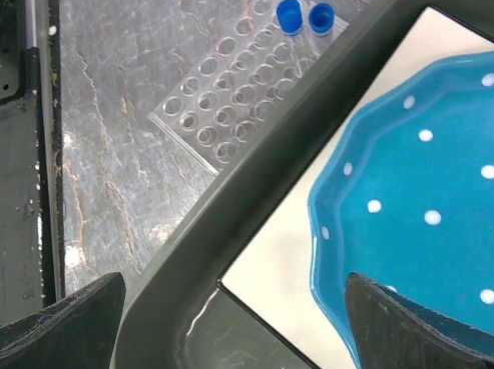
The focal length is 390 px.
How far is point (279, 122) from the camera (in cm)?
22.2
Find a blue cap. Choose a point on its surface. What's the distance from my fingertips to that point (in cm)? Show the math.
Where the fingertips would meet: at (233, 285), depth: about 14.9 cm
Blue cap: at (322, 14), depth: about 21.1 cm
Forward = object depth - fingertip depth = 21.1 - 14.9 = 6.2 cm
Right of the fingertips: about 4.7 cm
Down from the fingertips: about -13.8 cm
Distance = sqrt(forward^2 + right^2 + down^2) = sqrt(6.2^2 + 4.7^2 + (-13.8)^2) = 15.8 cm
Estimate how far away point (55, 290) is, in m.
0.32
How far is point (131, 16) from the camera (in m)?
0.35
